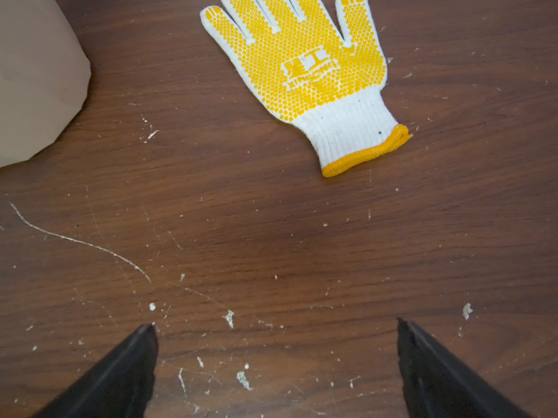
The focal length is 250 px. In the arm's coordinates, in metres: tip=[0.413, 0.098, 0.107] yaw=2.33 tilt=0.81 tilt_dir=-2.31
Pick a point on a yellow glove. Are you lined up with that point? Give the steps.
Yellow glove: at (303, 61)
Going straight down, the gripper lands at: (279, 317)
Error right in the image ≈ 0.024 m
Error up in the image ≈ 0.198 m
Image right, in the arm's axes = (cos(yaw), sin(yaw)) = (cos(2.33), sin(2.33)) = (-0.688, 0.725)
Image up, in the arm's axes = (-sin(yaw), cos(yaw)) = (-0.725, -0.688)
Move = error right × image right + error up × image up = 0.024 × (-0.688, 0.725) + 0.198 × (-0.725, -0.688) = (-0.160, -0.119) m
New position = tip + move = (0.413, 0.098) + (-0.160, -0.119) = (0.253, -0.021) m
Distance to move = √((-0.160)² + (-0.119)²) = 0.199 m
Lined up (within 0.02 m)? 0.199 ≥ 0.02, so no
